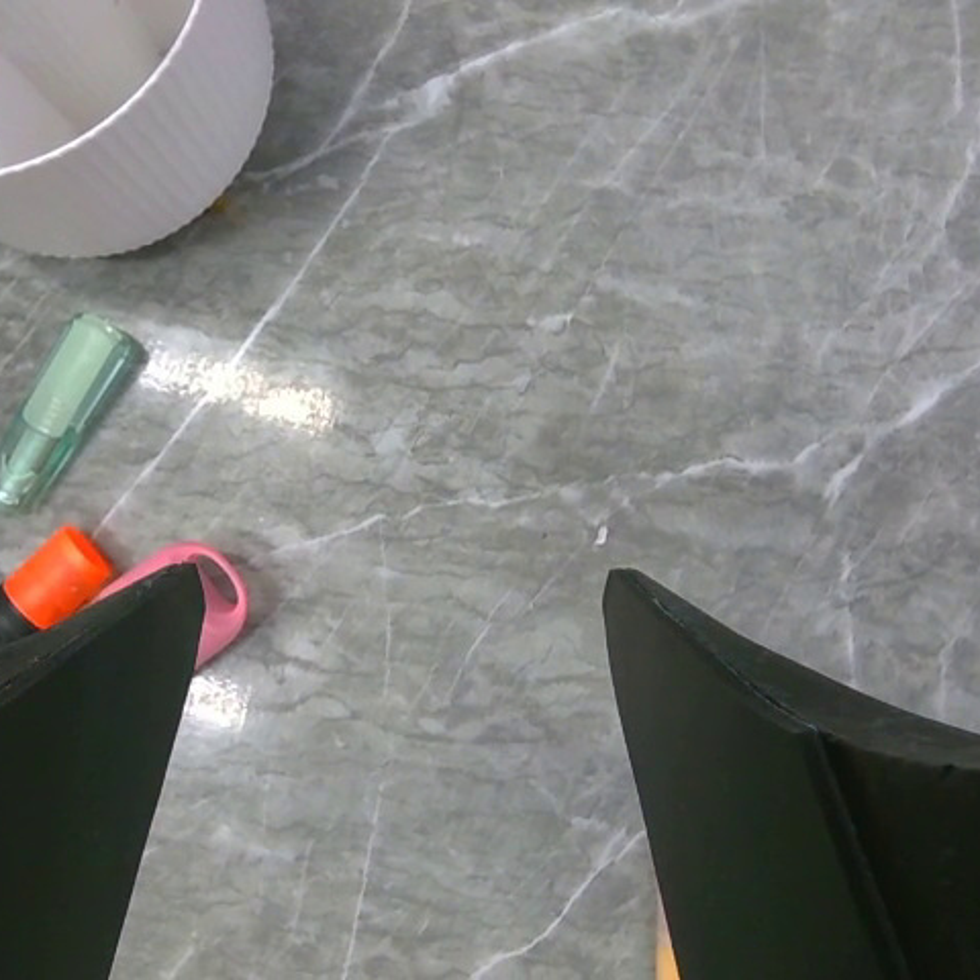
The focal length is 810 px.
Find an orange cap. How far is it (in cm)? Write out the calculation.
Location: (68, 570)
Endpoints: (22, 614), (94, 545)
Apparent span = sqrt((94 - 22)^2 + (614 - 545)^2) = 100 px
Actual span: about 3.6 cm
Distance from the camera = focal length * actual span / apparent span = 810 * 3.6 / 100 = 29.2 cm
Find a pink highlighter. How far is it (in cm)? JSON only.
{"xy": [227, 617], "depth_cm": 28.4}
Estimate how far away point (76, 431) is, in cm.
31.1
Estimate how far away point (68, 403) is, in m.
0.307
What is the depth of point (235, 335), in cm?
31.7
